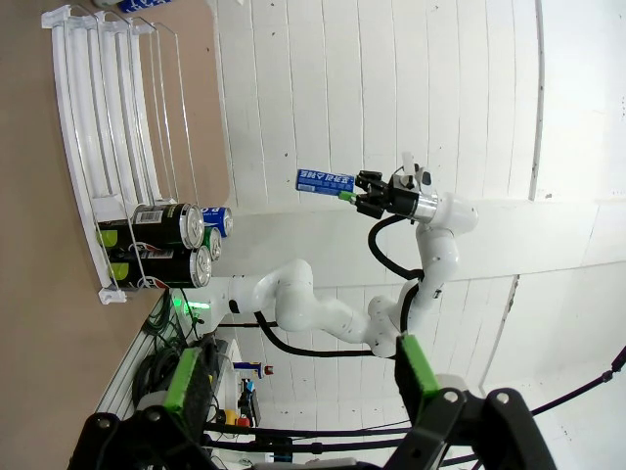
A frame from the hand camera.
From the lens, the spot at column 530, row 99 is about 5.9 feet away.
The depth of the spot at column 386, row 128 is 6.2 feet.
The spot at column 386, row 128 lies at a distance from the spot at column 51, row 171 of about 6.0 feet.
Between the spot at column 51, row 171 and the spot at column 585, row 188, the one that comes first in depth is the spot at column 51, row 171.
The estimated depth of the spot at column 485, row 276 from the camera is 7.4 feet.
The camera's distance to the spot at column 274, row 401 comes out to 9.3 feet.
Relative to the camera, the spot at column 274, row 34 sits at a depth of 5.5 feet.
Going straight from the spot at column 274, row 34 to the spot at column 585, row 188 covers 7.7 feet.
